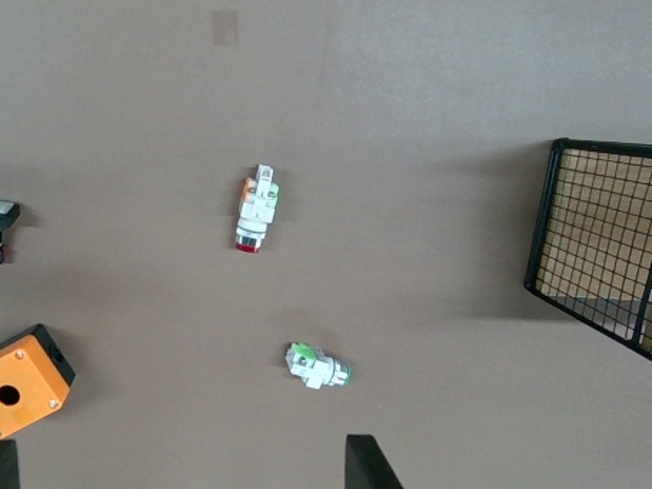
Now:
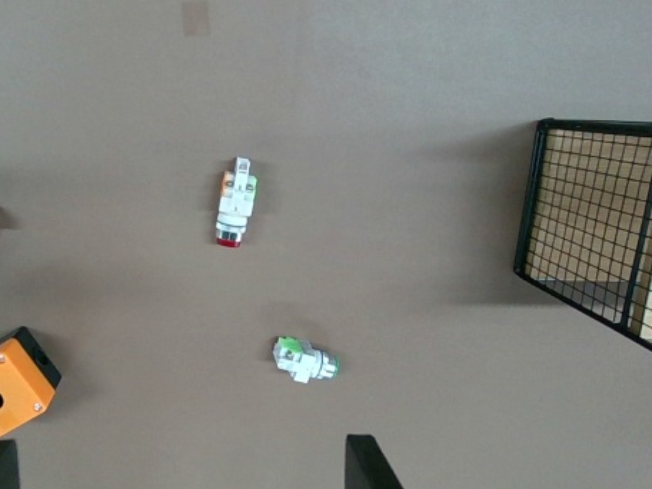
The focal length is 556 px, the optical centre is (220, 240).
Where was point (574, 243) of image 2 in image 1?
[586, 261]
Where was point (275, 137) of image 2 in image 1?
[297, 147]
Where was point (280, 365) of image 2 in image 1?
[293, 370]
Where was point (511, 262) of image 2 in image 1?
[522, 277]
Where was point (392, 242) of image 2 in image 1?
[407, 253]
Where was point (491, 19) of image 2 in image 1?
[511, 39]
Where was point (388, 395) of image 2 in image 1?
[396, 404]
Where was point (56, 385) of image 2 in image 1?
[70, 383]
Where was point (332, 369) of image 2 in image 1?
[344, 376]
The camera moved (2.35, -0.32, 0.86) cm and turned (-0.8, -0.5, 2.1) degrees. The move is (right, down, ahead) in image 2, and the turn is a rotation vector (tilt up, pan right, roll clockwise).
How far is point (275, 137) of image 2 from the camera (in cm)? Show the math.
In image 1: (297, 147)
Lens distortion: small
With the camera's turn undone = (297, 147) rotated by (0.8, 0.5, -2.1) degrees = (299, 136)
Disparity in x = 299 - 275 = 24 px
Pixels from centre = 299 - 220 = 79 px
Depth = (focal length × move right - pixels from centre × move ahead) / disparity = (556 × 2.35 - 79 × 0.86) / 24 = (1306.6 - 67.94) / 24 = 1238.66 / 24 = 51.6 cm
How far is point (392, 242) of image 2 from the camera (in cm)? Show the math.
In image 1: (407, 253)
Lens distortion: small
With the camera's turn undone = (407, 253) rotated by (0.8, 0.5, -2.1) degrees = (413, 238)
Disparity in x = 413 - 392 = 21 px
Pixels from centre = 413 - 220 = 193 px
Depth = (focal length × move right - pixels from centre × move ahead) / disparity = (556 × 2.35 - 193 × 0.86) / 21 = (1306.6 - 165.98) / 21 = 1140.62 / 21 = 54.3 cm
